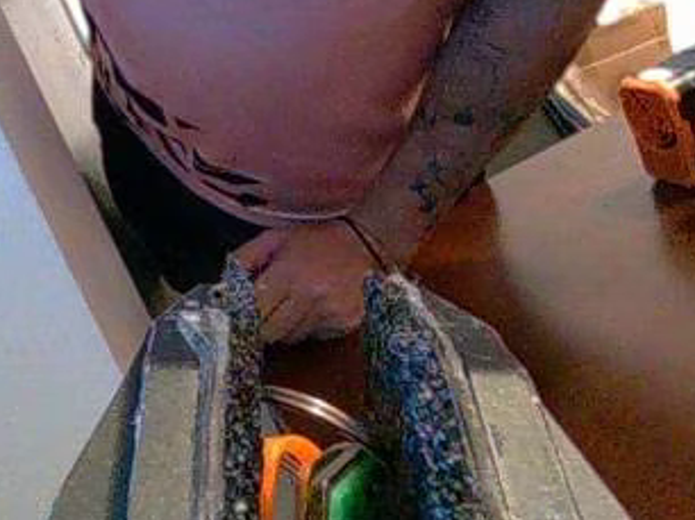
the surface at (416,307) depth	9.9 centimetres
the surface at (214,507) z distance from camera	7.2 centimetres
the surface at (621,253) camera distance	66.8 centimetres
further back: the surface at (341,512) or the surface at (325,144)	The surface at (325,144)
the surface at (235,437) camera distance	7.9 centimetres
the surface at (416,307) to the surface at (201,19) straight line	51.7 centimetres
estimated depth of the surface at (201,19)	58.0 centimetres
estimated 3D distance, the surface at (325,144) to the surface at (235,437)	60.8 centimetres
